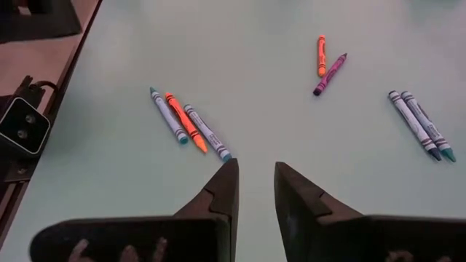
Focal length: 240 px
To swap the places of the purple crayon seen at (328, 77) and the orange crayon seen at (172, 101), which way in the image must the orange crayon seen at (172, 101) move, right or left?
Right.

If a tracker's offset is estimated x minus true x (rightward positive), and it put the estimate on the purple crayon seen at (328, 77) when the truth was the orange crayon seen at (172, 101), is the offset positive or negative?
Positive.

